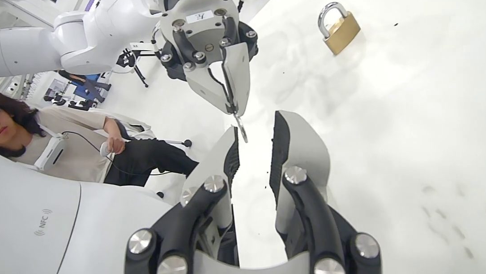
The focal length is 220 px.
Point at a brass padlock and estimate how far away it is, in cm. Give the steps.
Pixel: (343, 32)
Endpoints: (323, 36), (352, 14)
Span in the image = √((352 - 323)² + (36 - 14)²) = 36 px
Real span ≈ 4.2 cm
Depth = focal length × real span / span in the image = 220 × 4.2 / 36 = 25.7 cm
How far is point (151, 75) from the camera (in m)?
3.691
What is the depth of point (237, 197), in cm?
32.1
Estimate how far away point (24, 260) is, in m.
0.267
